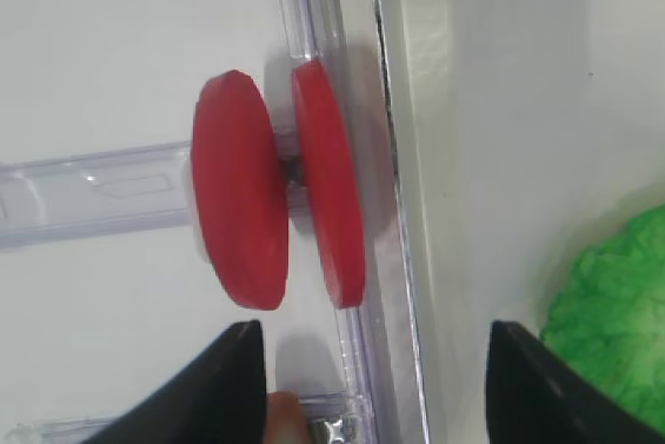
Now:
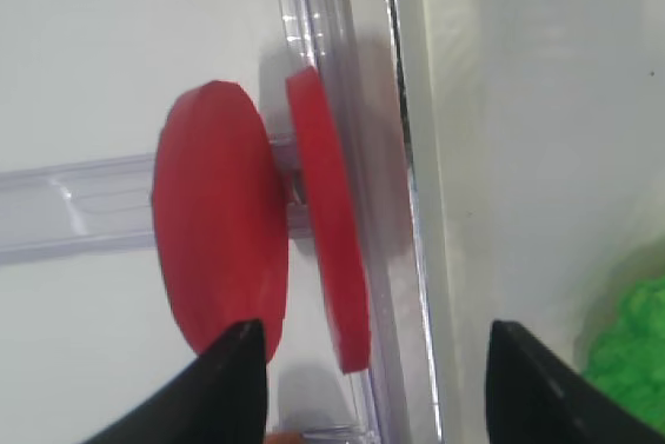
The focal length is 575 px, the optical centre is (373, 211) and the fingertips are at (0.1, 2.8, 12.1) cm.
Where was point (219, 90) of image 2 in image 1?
[237, 79]
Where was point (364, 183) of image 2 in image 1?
[354, 169]
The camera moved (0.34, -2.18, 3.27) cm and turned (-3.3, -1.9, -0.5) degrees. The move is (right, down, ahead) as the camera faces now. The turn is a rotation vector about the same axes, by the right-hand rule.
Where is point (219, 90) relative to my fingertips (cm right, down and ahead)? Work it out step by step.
Same point in image 1: (237, 79)
Lens distortion: small
With the camera's turn undone = (237, 79) rotated by (3.3, 1.9, 0.5) degrees = (256, 44)
Parallax in y = 44 - 90 = -46 px
Pixels from centre = 44 - 211 = -167 px
Depth = (focal length * move down - pixels from centre * move ahead) / parallax = (575 * (-2.18) - (-167) * 3.27) / (-46) = (-1253.5 - (-546.09)) / (-46) = -707.41 / (-46) = 15.4 cm
Right of the camera = (x - centre x) * depth / focal length = (219 - 373) * 15.4 / 575 = -4.1 cm
Down from the camera = (y - centre y) * depth / focal length = (90 - 211) * 15.4 / 575 = -3.2 cm
From the fingertips = (right, down, depth) - fingertips = (-4.1, -3.2, 15.4) - (0.1, 2.8, 12.1) = (-4.2, -6.0, 3.3) cm
If I closed now, would that point be between the fingertips? no
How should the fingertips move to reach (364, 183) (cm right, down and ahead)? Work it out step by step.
Same point in image 1: (354, 169)
Lens distortion: small
With the camera's turn undone = (354, 169) rotated by (3.3, 1.9, 0.5) degrees = (374, 135)
Parallax in y = 135 - 183 = -48 px
Pixels from centre = 135 - 211 = -76 px
Depth = (focal length * move down - pixels from centre * move ahead) / parallax = (575 * (-2.18) - (-76) * 3.27) / (-48) = (-1253.5 - (-248.52)) / (-48) = -1004.98 / (-48) = 20.9 cm
Right of the camera = (x - centre x) * depth / focal length = (364 - 373) * 20.9 / 575 = -0.3 cm
Down from the camera = (y - centre y) * depth / focal length = (183 - 211) * 20.9 / 575 = -1.0 cm
From the fingertips = (right, down, depth) - fingertips = (-0.3, -1.0, 20.9) - (0.1, 2.8, 12.1) = (-0.4, -3.8, 8.8) cm
If I closed now, would that point be between the fingertips? no
